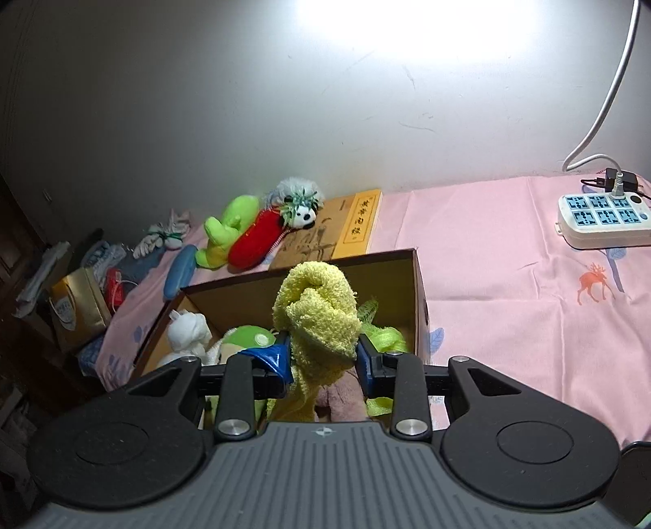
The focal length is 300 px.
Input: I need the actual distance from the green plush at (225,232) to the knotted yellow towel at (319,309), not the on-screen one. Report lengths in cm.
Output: 52.4
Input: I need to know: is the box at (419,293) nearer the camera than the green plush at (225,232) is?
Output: yes
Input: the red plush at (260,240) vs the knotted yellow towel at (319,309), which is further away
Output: red plush
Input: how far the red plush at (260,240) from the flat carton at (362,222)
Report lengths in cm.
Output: 20.1
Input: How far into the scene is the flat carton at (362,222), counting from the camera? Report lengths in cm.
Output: 53.7
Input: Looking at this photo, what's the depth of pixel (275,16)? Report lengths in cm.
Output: 40.4
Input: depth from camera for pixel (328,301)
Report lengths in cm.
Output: 14.0
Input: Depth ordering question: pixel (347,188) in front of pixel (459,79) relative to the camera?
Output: no
